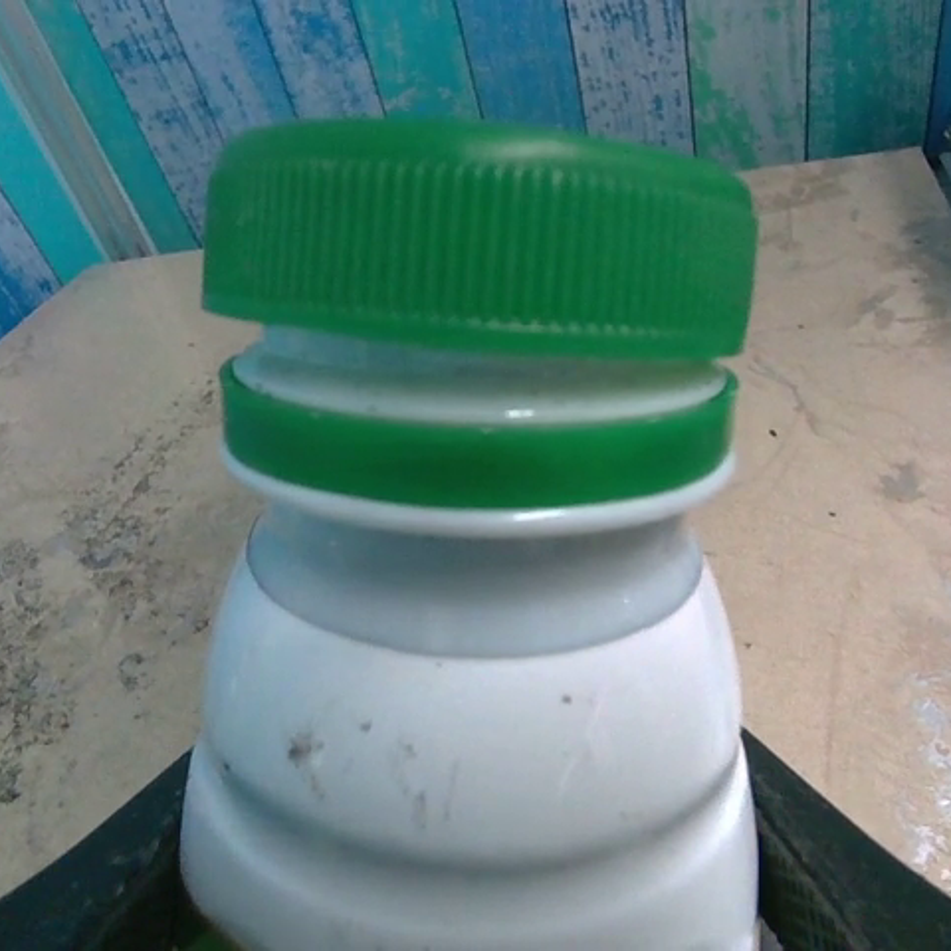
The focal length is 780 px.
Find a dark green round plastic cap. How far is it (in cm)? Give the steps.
Location: (462, 236)
Edges: (470, 348), (490, 125)
Span in pixels = sqrt((490 - 470)^2 + (348 - 125)^2) = 224 px
Physical span: about 1.2 cm
Distance = focal length * physical span / span in pixels = 780 * 1.2 / 224 = 4.2 cm
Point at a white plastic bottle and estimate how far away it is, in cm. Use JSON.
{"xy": [468, 747], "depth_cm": 4.7}
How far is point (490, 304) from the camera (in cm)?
4.1
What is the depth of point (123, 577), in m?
0.36
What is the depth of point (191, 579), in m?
0.35
